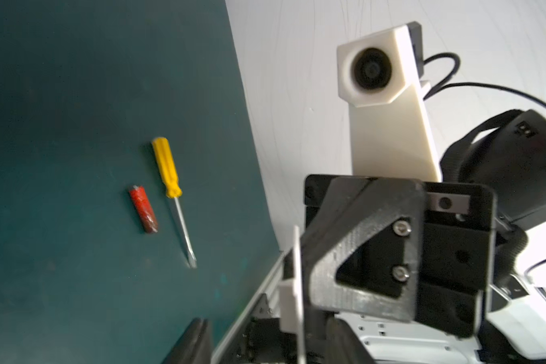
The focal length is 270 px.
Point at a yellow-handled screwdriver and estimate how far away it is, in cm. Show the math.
Location: (162, 149)
Endpoints: (158, 137), (194, 267)
Apparent size = √((194 - 158)² + (267 - 137)²) = 135 px
Real size ≈ 15.9 cm
Depth = focal length × real size / apparent size = 270 × 15.9 / 135 = 31.8 cm
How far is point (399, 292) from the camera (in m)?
0.13
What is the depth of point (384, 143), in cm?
14.8
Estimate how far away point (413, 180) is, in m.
0.13
